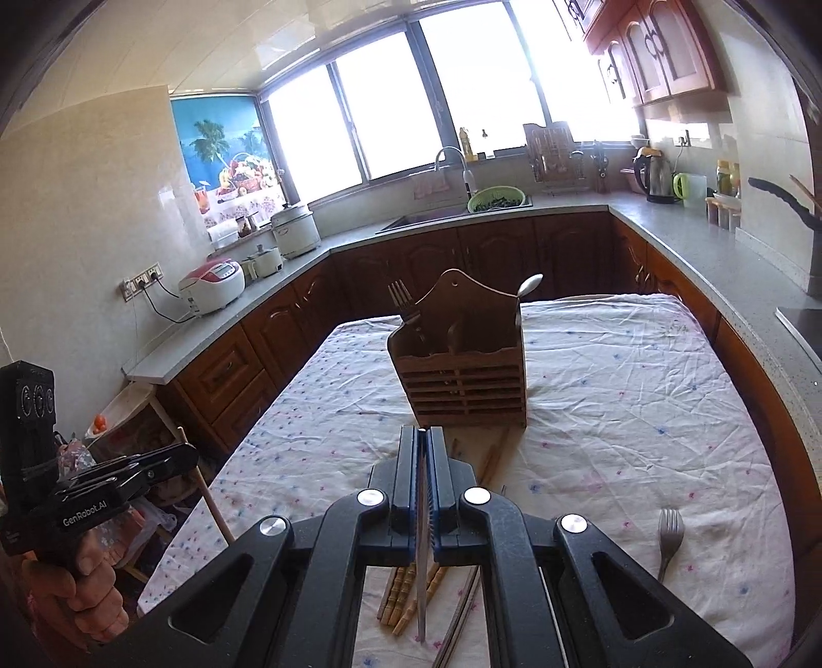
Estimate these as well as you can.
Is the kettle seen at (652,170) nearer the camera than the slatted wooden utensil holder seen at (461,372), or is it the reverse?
It's the slatted wooden utensil holder.
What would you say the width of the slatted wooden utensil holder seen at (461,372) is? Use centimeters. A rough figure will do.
Around 15 cm across.
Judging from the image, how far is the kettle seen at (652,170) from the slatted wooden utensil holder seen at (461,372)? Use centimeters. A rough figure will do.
Around 142 cm.
